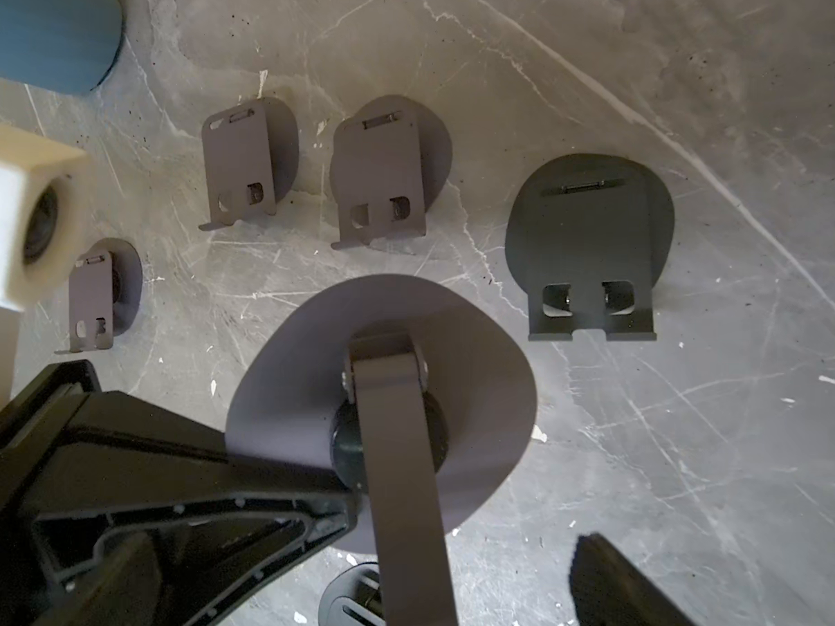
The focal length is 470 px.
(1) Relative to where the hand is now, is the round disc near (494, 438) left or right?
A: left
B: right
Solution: B
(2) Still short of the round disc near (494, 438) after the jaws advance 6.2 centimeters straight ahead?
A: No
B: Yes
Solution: A
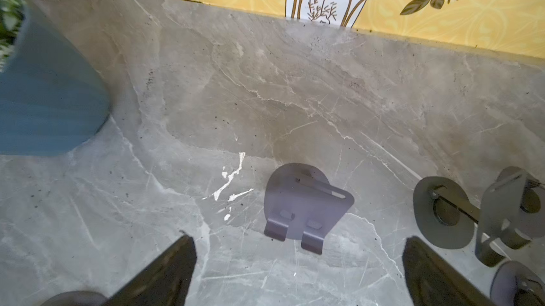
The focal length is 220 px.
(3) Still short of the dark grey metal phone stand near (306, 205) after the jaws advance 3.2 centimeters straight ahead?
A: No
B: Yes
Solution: B
